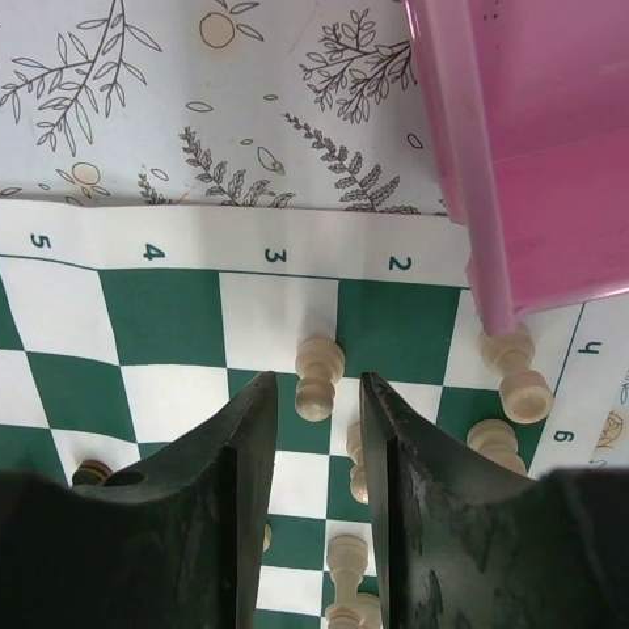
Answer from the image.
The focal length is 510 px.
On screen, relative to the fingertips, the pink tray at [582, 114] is higher.
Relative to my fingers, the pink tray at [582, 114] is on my right.
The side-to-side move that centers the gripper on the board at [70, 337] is 8.5 centimeters left.
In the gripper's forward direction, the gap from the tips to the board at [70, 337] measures 2.8 centimeters.
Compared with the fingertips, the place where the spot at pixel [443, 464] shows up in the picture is lower.
